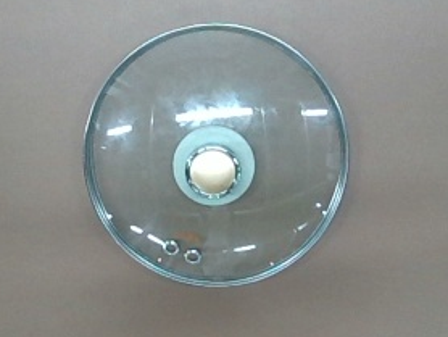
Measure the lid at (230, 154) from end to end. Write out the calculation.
True size ≈ 23.4 cm
Edge pixels: (86, 154), (347, 154)
Size in pixels = 347 - 86 = 261 px
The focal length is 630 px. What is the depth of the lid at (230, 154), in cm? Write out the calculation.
Depth = focal length * true size / size in pixels = 630 * 23.4 / 261 = 56.5 cm
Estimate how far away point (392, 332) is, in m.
0.585
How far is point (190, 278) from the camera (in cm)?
57.9
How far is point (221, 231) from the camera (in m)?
0.574
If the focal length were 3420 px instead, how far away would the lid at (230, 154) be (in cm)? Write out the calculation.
Depth = focal length * true size / size in pixels = 3420 * 23.4 / 261 = 306.6 cm
